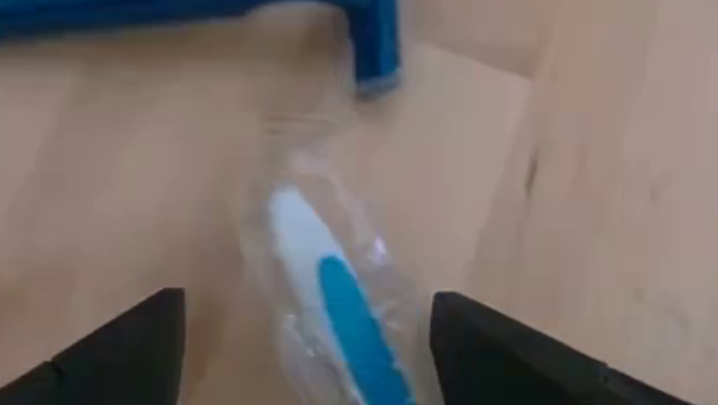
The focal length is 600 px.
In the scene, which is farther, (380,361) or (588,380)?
(380,361)

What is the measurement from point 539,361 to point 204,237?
0.066 metres

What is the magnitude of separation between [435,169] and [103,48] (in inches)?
2.94

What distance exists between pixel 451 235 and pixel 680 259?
0.045 metres

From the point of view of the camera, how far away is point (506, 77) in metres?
0.131

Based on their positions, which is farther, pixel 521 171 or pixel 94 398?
pixel 521 171

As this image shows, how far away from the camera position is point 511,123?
0.424ft

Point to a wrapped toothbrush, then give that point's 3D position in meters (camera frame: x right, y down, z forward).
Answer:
[365, 343], at (0.001, 0.026, 0.112)

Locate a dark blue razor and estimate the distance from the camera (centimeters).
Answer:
(132,2), 11.2 centimeters

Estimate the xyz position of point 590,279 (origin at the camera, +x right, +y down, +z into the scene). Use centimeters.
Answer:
(4.4, 1.5, 12.5)

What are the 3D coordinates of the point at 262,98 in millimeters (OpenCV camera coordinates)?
(-20, -22, 124)

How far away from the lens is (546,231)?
125 mm

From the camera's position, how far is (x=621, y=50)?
0.445 feet

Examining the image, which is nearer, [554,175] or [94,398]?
[94,398]

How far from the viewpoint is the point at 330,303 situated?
0.368 ft

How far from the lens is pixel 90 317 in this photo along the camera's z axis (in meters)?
0.111

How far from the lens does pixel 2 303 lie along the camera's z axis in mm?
109

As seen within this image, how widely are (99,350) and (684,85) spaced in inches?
4.95

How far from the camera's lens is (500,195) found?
126 millimetres
